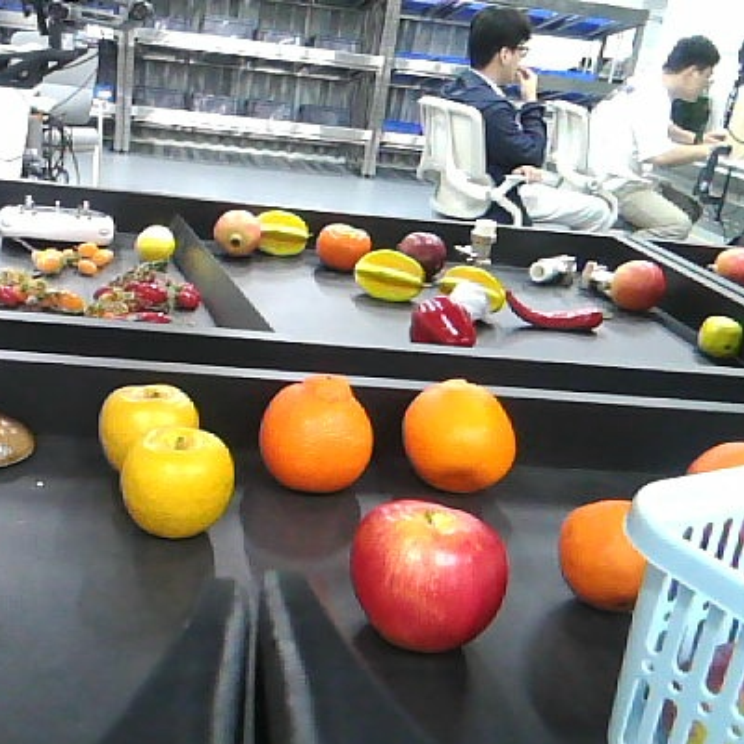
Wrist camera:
A gripper closing on the red apple at x=426, y=558 needs an opening of about 0.095 metres.
Comparing the red apple at x=426, y=558 and the basket at x=741, y=724, the more distant object is the red apple.
The distance separating the basket at x=741, y=724 and the red apple at x=426, y=558 is roughly 0.183 metres.
